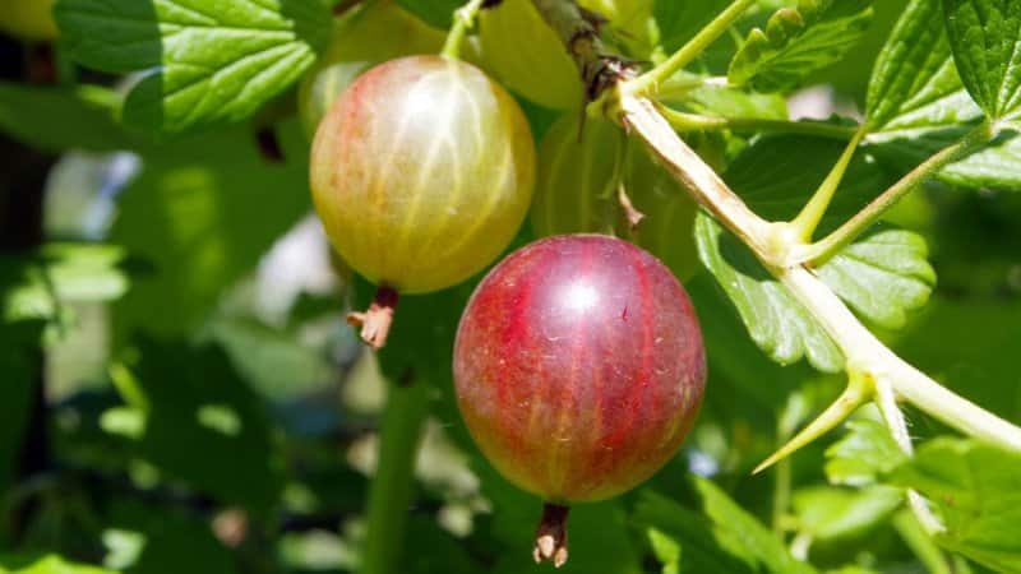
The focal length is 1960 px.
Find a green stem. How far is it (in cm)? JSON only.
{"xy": [757, 124], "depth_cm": 16.8}
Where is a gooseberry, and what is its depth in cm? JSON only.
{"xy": [578, 370], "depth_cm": 14.9}
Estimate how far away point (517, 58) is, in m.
0.182
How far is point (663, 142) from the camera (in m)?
0.156
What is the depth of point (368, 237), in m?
0.163
